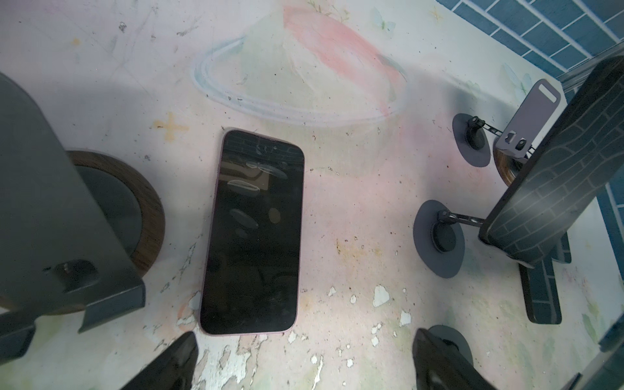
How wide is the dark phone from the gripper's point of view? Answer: 0.070 m.
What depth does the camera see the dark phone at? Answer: 0.169 m.
